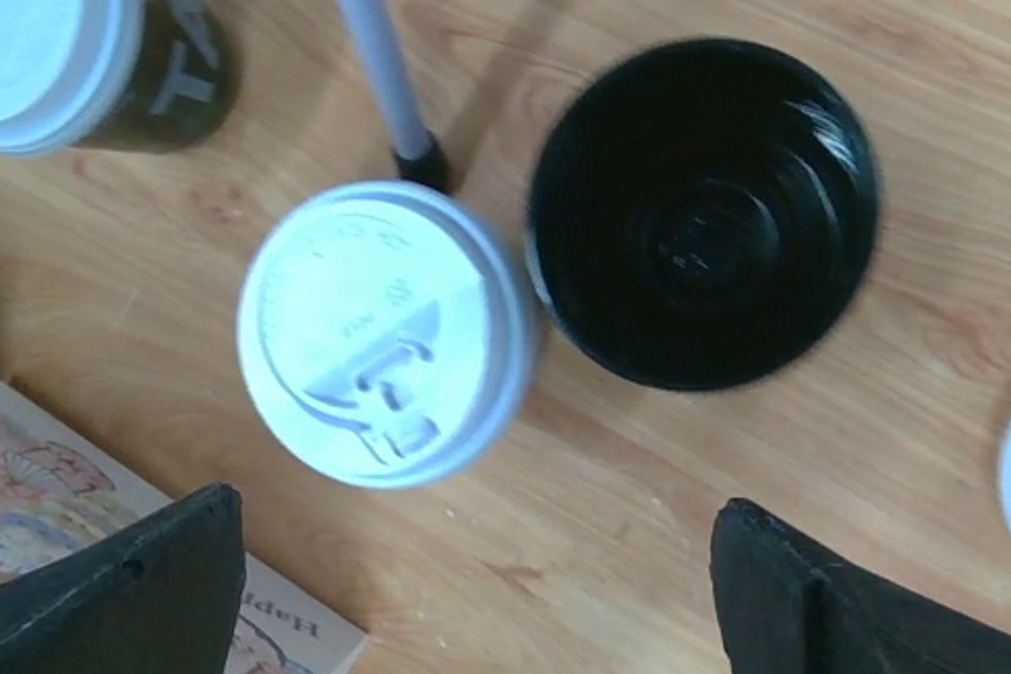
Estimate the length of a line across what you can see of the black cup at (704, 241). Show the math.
Real size ≈ 8.7 cm
Opposite edges: (704, 40), (704, 388)
Size in pixels = 388 − 40 = 348 px
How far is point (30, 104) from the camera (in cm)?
27.2
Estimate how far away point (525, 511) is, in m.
0.352
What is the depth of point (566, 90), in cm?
33.3
